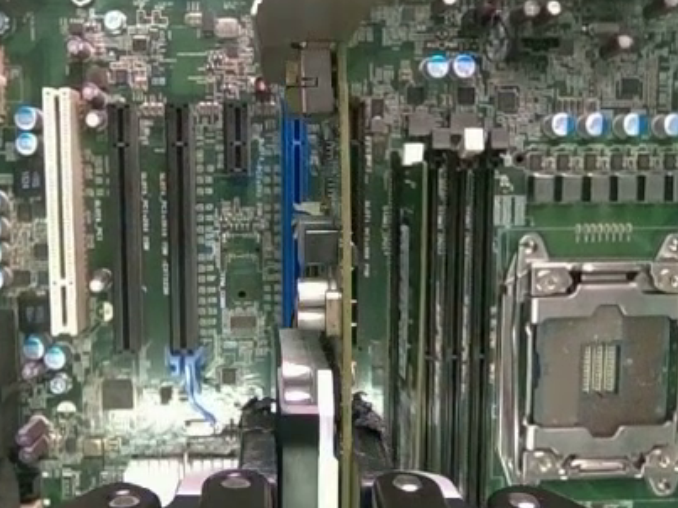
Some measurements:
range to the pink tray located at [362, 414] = Can't see any pink tray
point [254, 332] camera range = 24.6 centimeters
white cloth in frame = False
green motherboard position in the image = [195, 251]
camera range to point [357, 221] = 24.4 centimeters
